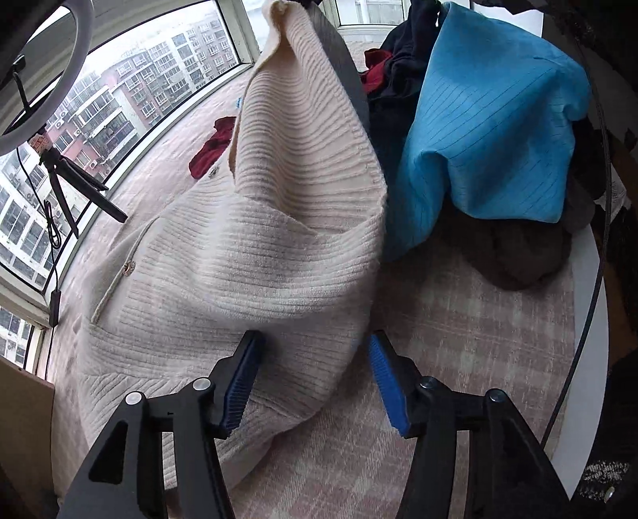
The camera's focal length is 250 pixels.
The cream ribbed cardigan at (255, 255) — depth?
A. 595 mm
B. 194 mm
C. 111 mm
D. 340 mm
C.
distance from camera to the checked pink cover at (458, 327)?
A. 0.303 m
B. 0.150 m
B.
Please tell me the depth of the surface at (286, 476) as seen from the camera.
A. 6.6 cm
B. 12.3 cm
B.
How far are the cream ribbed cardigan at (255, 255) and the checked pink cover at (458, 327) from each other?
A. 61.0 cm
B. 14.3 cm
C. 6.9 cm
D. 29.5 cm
B.
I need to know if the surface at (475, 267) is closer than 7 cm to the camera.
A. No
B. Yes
A.
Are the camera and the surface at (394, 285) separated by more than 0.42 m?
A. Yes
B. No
B.
